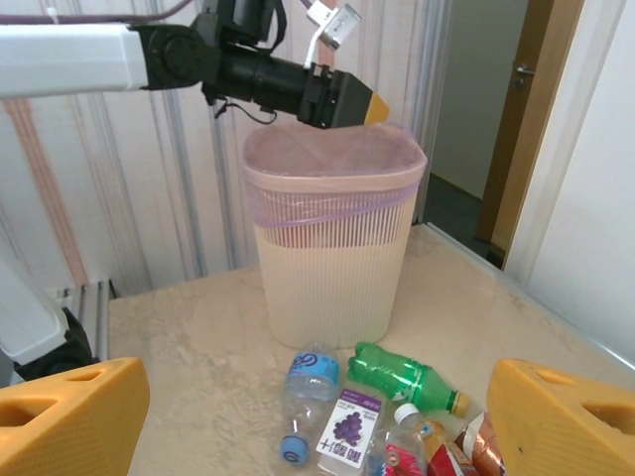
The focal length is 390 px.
Looking through the camera, point (201, 334) is about 65cm away.
The straight-line distance between point (68, 318) and point (357, 49) is 68cm.
In camera coordinates, point (112, 207) has a depth of 72cm.
Measured point to point, point (201, 334) and point (339, 424) are 29cm apart.
Point (339, 424) sits 46cm from the camera.
The estimated distance from point (346, 27) to point (279, 67) is 8cm.
The depth of point (346, 27) is 42cm.
